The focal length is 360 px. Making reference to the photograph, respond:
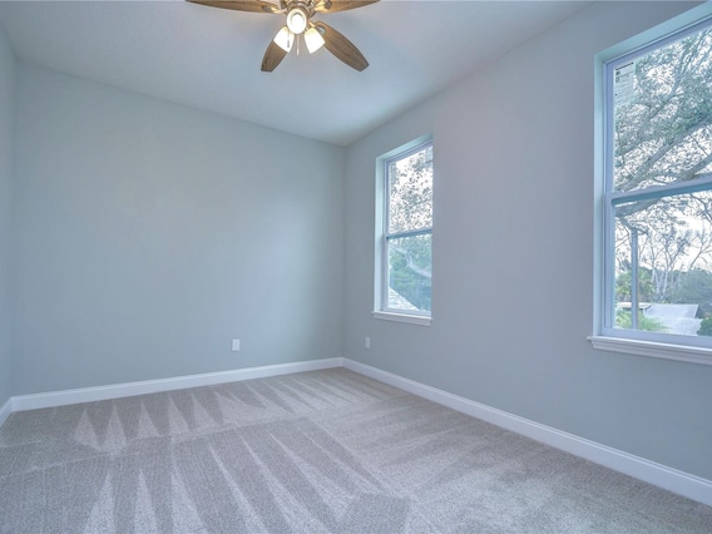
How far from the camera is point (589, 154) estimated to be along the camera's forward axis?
7.53 feet

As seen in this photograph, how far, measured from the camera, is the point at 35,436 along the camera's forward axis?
2.37 meters

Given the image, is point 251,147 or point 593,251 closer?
point 593,251

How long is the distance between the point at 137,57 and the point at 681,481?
4.51 meters

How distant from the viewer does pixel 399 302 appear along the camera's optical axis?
3.97 m

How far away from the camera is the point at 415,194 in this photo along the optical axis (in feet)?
12.4

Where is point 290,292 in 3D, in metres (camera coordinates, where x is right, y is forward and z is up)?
(-0.80, 4.26, -0.31)

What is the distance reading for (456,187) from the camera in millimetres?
3163

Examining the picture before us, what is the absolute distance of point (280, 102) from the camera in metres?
3.50

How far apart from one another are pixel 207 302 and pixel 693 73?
13.3 feet

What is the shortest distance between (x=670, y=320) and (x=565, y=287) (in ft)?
1.73

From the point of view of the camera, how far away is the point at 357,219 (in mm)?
4474

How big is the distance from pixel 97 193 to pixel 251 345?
2.11 m

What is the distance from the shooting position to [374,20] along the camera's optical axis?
2.40 meters

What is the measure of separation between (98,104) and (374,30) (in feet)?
8.42

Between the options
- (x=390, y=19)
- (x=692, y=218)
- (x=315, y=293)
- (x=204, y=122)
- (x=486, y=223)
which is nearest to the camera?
(x=692, y=218)

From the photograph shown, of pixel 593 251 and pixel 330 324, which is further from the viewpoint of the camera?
pixel 330 324

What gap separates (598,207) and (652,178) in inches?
11.5

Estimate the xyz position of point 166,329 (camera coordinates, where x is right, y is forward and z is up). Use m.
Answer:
(-1.89, 3.45, -0.62)

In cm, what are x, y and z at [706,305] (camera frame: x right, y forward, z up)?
(183, 195, -20)

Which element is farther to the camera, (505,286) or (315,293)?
(315,293)

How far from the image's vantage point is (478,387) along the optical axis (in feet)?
9.61

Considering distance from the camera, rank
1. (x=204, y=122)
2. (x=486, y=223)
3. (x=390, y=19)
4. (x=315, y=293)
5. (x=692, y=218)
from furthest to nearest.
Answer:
(x=315, y=293), (x=204, y=122), (x=486, y=223), (x=390, y=19), (x=692, y=218)
